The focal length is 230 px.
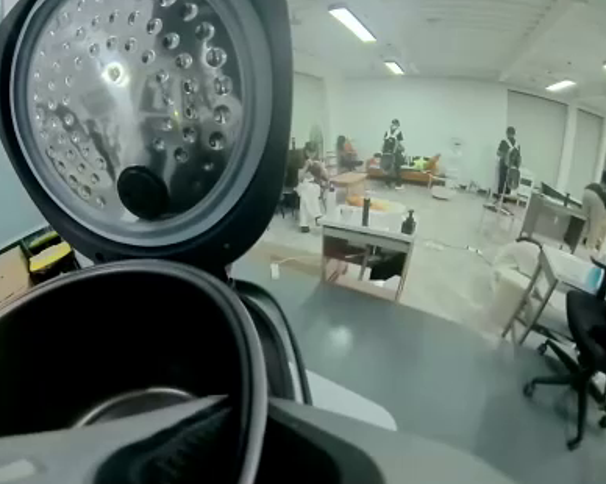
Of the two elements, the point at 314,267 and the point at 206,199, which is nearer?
the point at 206,199

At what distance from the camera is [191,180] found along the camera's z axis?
0.447 feet

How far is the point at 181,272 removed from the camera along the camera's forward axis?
122mm

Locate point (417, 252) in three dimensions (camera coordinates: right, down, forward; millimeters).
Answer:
(1421, 95, 2898)

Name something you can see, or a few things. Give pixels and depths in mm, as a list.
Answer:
- desk [364,256]: 1588 mm

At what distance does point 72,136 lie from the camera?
119mm

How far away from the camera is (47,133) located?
112 millimetres

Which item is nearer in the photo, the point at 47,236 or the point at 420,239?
the point at 47,236

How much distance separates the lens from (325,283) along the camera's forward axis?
1787 mm

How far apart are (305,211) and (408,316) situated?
2.091 m

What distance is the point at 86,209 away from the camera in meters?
0.132

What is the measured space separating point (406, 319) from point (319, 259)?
974 millimetres

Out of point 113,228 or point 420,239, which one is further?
point 420,239

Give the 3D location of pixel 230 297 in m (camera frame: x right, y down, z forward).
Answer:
(-0.038, 0.029, 0.118)

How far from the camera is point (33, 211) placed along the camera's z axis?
140.1 cm

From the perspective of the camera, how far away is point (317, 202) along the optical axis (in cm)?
320.3

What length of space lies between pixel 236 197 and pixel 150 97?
88 mm

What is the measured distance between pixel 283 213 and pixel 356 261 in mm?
2615
